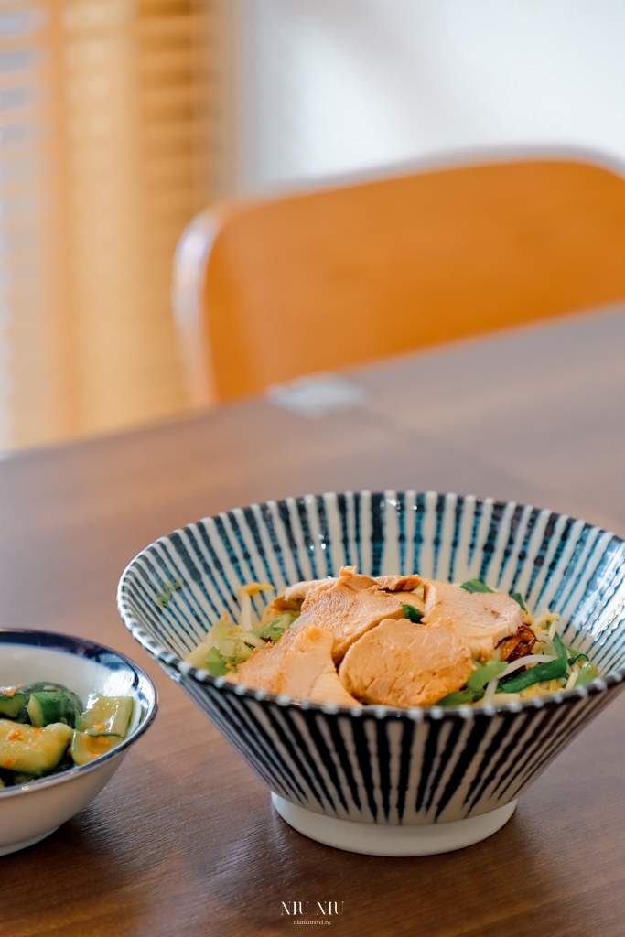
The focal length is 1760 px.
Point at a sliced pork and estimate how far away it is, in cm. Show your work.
Pixel: (405, 663)
Edge pixels: (339, 672), (470, 656)
Span in the image = √((470 − 339)² + (672 − 656)²) = 132 px
Physical span ≈ 4.9 cm
Distance from the camera = focal length × physical span ÷ span in the image = 1760 × 4.9 ÷ 132 = 65.3 cm
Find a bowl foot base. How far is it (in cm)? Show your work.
Pixel: (392, 834)
Edge pixels: (283, 819), (501, 828)
Span in the image = √((501 − 283)² + (828 − 819)²) = 218 px
Physical span ≈ 8.2 cm
Distance from the camera = focal length × physical span ÷ span in the image = 1760 × 8.2 ÷ 218 = 66.2 cm
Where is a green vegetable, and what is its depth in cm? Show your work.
Pixel: (474, 683)
Edge pixels: (443, 705), (504, 661)
Span in the image = √((504 − 443)² + (705 − 661)²) = 75 px
Physical span ≈ 2.8 cm
Distance from the camera = focal length × physical span ÷ span in the image = 1760 × 2.8 ÷ 75 = 65.7 cm
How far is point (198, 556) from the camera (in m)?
0.729
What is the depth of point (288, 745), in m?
0.615
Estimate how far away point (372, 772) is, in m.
0.612
